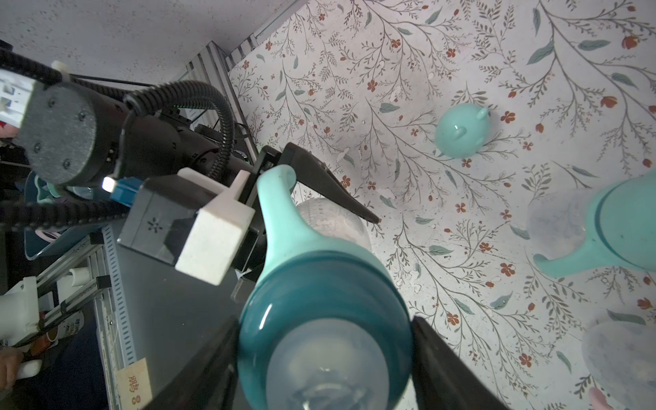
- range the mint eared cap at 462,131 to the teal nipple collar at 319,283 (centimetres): 30.8
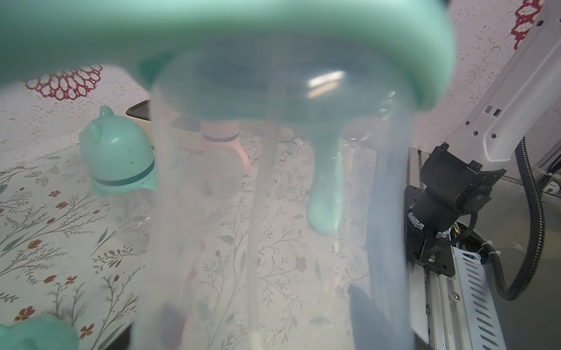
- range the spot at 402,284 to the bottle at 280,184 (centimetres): 24.0
